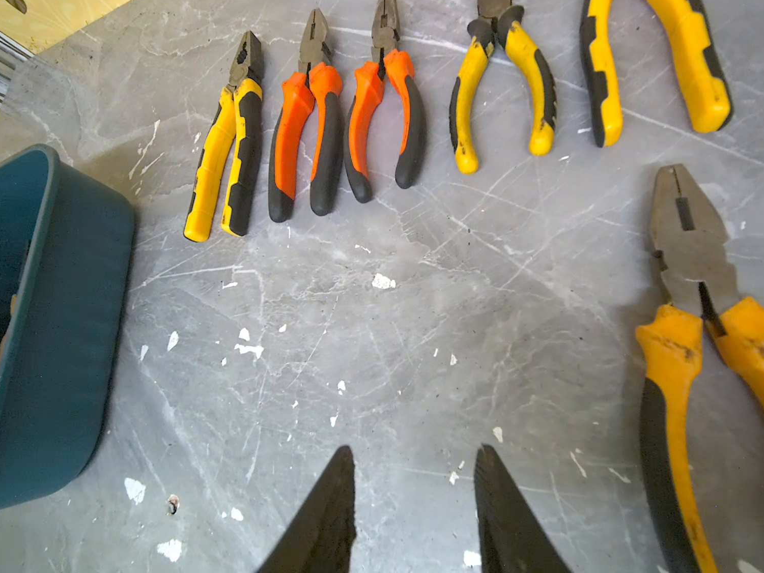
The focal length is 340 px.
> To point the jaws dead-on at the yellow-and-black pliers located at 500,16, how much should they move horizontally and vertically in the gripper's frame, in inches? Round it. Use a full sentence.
It's 2 inches to the right and 5 inches up in the gripper's frame.
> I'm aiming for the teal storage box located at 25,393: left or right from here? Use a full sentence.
Relative to the end effector, the teal storage box located at 25,393 falls on the left.
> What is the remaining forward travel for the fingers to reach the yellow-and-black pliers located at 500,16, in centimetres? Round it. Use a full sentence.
The approach depth from the fingertips to the yellow-and-black pliers located at 500,16 is about 19 centimetres.
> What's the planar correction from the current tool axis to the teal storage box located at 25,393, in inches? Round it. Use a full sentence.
The gripper should go 9 inches to the left and 2 inches down.
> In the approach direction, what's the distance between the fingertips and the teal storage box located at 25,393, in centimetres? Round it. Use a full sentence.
Along the tool axis, the teal storage box located at 25,393 sits beyond the tool tip by 8 centimetres.
